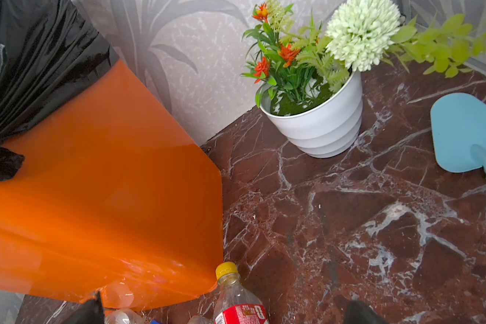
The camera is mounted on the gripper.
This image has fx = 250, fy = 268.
To approach the blue trowel located at (480, 129) from its side facing toward the gripper, should you come in from the right or left, in the camera's view?
A) left B) right
Answer: A
Would a small pan to the right move the blue trowel located at (480, 129) closer to the edge of the picture?
A) yes B) no
Answer: B
